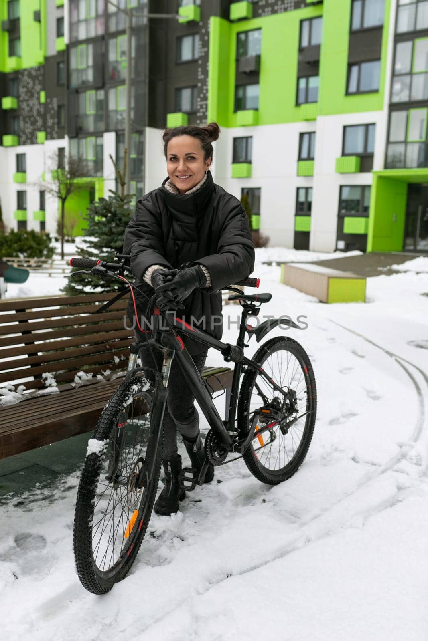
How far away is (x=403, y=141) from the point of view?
80.2 feet

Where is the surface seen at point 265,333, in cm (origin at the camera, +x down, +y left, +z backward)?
(7, -30, -334)

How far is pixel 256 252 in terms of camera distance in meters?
24.0

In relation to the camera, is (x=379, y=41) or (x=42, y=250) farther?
(x=379, y=41)

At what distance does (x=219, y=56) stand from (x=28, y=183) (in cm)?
1661

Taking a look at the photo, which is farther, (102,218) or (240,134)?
(240,134)

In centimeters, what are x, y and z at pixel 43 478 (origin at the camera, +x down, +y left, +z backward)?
(98, 105, -347)

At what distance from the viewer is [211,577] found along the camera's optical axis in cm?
254

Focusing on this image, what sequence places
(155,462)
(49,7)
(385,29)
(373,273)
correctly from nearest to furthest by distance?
(155,462), (373,273), (385,29), (49,7)

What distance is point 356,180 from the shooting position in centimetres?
2650

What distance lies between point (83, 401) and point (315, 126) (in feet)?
91.1

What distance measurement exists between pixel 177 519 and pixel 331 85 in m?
27.2

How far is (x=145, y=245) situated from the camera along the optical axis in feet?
8.98

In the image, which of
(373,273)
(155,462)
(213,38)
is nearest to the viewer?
(155,462)

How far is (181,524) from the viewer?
297cm

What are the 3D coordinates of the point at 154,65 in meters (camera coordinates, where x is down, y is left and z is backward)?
(-14.59, 3.39, -32.16)

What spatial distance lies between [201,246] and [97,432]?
112 cm

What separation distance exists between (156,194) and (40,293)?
10.2 m

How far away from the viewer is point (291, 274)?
45.4 ft

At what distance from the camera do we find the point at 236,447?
3100mm

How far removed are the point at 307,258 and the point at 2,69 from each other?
33.0m

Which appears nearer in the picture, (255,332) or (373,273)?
(255,332)

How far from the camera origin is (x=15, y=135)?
44.4 m
